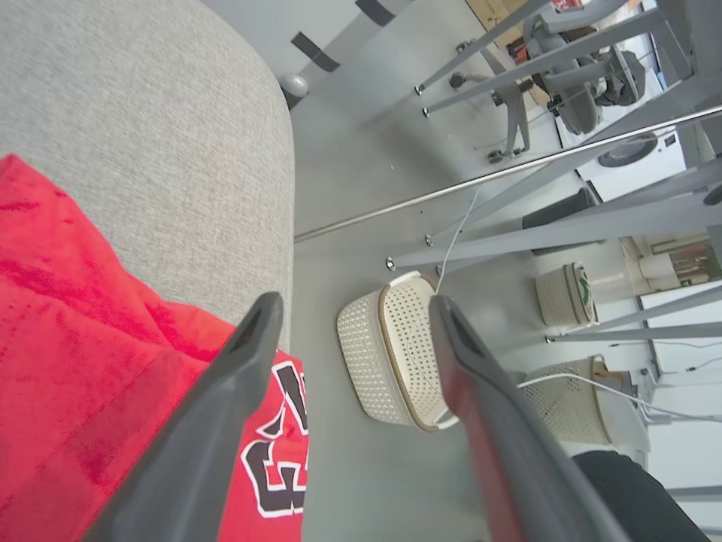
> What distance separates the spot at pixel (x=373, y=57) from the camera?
About 1.295 m
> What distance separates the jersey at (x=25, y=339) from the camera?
About 0.119 m
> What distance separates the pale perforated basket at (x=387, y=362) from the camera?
About 0.787 m
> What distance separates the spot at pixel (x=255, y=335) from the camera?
About 0.089 m
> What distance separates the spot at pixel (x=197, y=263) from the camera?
About 0.213 m
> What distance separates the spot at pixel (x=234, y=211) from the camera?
About 0.246 m
